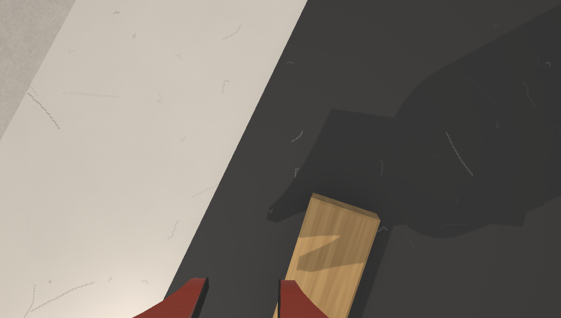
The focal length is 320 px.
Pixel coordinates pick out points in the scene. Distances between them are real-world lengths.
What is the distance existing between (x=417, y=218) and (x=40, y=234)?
18.2 centimetres

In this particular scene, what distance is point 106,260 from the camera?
159mm

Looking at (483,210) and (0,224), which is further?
(0,224)

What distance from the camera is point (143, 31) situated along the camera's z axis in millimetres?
151

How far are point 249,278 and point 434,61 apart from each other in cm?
12.1

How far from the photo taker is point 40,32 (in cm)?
121.9

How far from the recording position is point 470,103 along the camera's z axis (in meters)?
0.128

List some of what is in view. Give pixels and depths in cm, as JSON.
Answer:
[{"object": "block", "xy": [332, 254], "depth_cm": 12.5}]

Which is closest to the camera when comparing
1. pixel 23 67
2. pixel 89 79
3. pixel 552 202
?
pixel 552 202

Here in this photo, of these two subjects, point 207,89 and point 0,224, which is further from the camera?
point 0,224

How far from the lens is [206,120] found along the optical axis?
0.148 metres

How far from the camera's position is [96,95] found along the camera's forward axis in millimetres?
156

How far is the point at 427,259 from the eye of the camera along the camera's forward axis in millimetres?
133

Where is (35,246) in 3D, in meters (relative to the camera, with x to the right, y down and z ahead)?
(-0.125, 0.044, 0.166)

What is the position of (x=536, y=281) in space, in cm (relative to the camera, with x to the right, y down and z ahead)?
(10.0, 4.8, 12.7)

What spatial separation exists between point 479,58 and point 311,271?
0.106 metres

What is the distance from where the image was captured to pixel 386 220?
135mm

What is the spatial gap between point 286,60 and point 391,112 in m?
0.049
